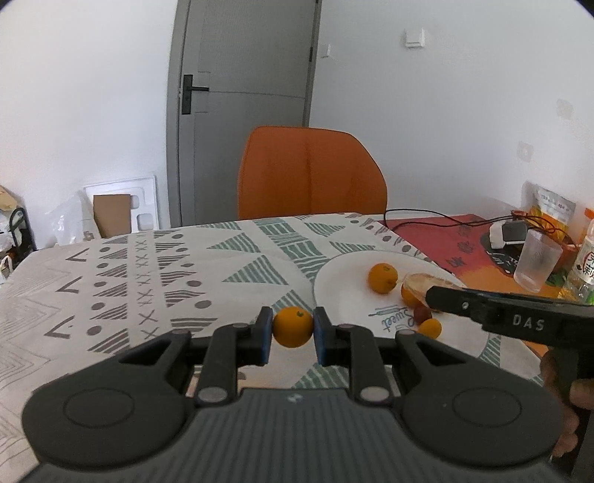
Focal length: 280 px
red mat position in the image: (446,237)
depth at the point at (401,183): 107.7 cm
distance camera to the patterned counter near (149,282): 30.8 cm
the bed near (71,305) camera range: Not in the image
